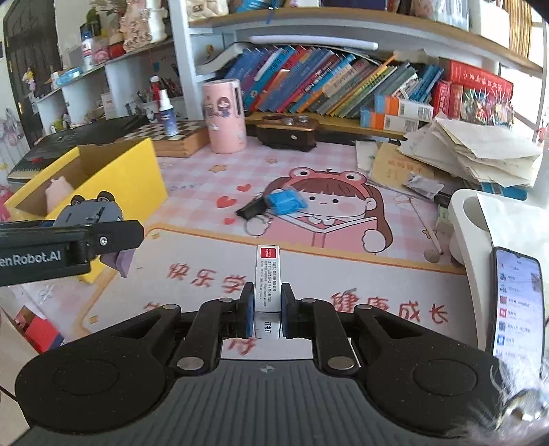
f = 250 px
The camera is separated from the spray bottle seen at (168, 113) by 53 centimetres.
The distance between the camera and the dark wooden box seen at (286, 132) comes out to 52 centimetres.
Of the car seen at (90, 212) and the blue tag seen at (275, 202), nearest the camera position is the car.
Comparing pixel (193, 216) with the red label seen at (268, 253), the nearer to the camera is the red label seen at (268, 253).
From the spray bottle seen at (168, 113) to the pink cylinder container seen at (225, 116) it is 15 centimetres.
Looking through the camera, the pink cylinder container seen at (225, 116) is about 50 centimetres away.
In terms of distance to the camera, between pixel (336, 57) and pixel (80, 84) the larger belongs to pixel (80, 84).
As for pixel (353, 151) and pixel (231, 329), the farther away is pixel (353, 151).
